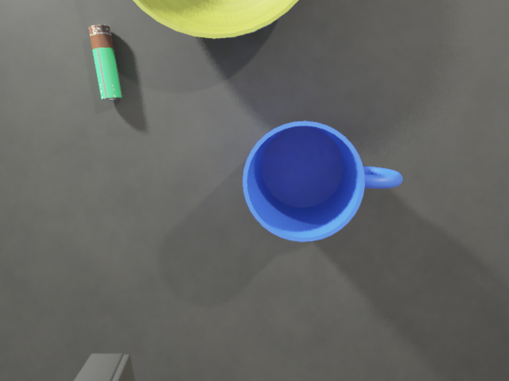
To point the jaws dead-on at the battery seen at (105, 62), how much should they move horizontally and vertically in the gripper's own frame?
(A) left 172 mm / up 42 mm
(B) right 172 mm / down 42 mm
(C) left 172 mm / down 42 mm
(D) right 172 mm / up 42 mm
A
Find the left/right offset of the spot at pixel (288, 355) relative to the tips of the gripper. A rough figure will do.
Left 3 mm
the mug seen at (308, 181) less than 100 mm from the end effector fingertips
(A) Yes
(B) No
B
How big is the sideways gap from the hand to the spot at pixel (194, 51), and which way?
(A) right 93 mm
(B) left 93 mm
B
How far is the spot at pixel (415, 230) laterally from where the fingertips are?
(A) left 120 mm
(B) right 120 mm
B
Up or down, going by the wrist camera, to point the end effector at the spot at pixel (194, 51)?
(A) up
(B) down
A
